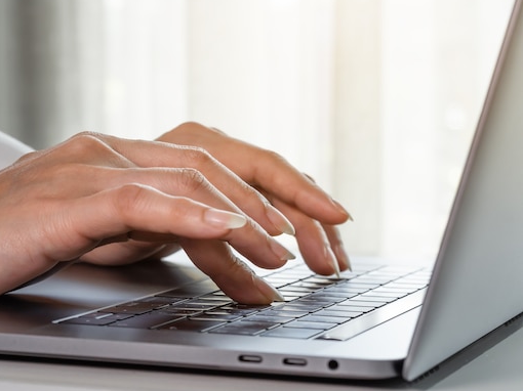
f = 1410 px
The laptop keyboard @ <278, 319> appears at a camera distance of 565 mm.
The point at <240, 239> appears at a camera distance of 598 mm.
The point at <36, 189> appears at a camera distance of 604 mm.
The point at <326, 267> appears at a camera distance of 732 mm.
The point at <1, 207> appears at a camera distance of 607 mm.
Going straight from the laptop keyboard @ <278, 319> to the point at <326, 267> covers 171 mm.
